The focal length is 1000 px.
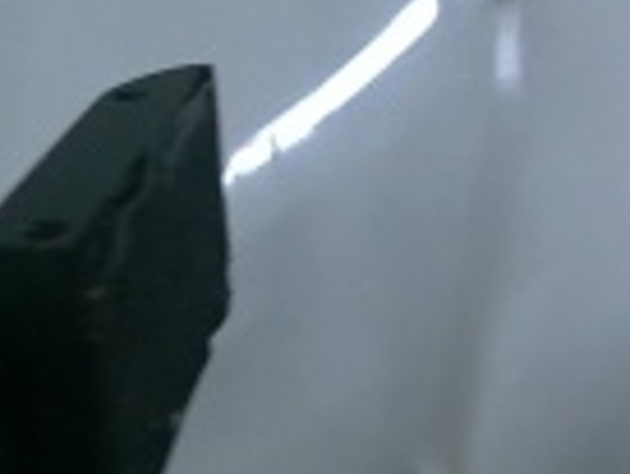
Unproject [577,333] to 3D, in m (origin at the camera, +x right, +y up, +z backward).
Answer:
(0.037, -0.013, -0.137)

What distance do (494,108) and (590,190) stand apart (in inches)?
0.71

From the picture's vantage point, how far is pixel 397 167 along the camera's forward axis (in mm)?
140

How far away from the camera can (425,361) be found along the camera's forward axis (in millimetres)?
139

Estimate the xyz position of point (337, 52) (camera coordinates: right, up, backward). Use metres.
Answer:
(0.004, 0.026, -0.142)

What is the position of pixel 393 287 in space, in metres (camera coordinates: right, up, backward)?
(0.011, -0.007, -0.140)

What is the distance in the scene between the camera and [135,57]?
5.71 inches

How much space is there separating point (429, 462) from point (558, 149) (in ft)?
0.154

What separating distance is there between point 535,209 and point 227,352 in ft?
0.154

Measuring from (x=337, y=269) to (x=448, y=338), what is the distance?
0.018 metres

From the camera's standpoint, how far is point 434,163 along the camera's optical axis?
14.0cm

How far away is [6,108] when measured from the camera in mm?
146

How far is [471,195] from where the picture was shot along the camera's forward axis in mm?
139

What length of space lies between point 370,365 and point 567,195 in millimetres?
36

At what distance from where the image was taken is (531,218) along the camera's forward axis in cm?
13.8

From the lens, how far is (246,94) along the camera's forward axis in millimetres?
143

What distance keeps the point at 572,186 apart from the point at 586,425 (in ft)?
0.109

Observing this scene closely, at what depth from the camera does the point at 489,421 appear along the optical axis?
0.138 meters
